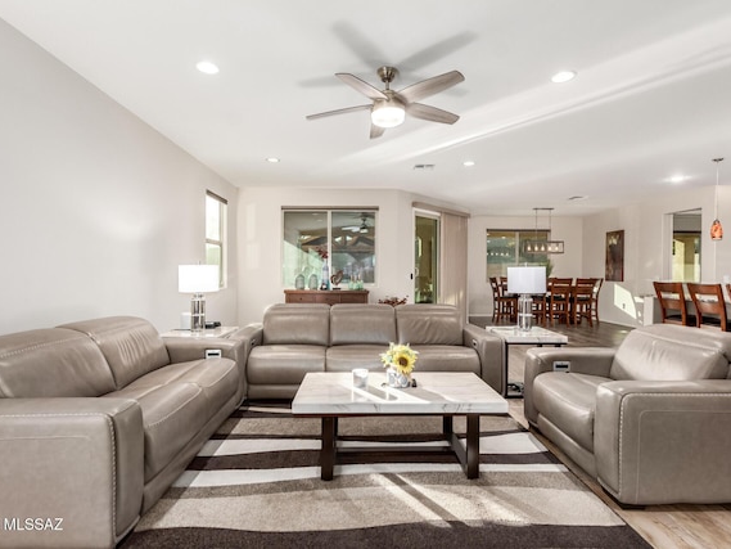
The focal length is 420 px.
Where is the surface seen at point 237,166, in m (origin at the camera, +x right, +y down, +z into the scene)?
(-1.67, -1.40, 5.39)

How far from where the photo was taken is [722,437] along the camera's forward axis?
1905mm

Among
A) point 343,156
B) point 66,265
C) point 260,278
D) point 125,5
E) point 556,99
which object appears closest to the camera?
point 125,5

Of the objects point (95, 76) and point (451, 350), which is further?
point (451, 350)

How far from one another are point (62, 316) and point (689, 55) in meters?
4.40

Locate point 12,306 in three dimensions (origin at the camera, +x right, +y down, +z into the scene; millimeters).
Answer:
(-2017, 183, 2362)

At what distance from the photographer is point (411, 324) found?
4080 millimetres

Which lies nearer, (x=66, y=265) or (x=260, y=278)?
(x=66, y=265)

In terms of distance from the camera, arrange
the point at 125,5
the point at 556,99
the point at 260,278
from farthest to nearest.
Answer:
the point at 260,278 → the point at 556,99 → the point at 125,5

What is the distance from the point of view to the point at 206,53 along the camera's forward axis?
8.51ft

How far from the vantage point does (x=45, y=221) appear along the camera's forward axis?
261cm

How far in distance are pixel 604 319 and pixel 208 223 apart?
28.0ft

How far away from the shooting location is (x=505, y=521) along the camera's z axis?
1853mm

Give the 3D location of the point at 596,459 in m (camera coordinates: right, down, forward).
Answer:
(1.15, 0.92, 2.07)

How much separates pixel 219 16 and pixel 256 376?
2.58 metres

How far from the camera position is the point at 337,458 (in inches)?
95.0

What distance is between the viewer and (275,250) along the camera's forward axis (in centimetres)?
674

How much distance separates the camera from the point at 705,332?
2.34 metres

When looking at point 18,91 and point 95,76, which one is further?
point 95,76

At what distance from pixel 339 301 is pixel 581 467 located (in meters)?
4.39

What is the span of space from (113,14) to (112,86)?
3.40 ft

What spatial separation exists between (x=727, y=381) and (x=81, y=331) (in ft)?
11.4

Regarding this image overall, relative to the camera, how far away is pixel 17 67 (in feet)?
7.79
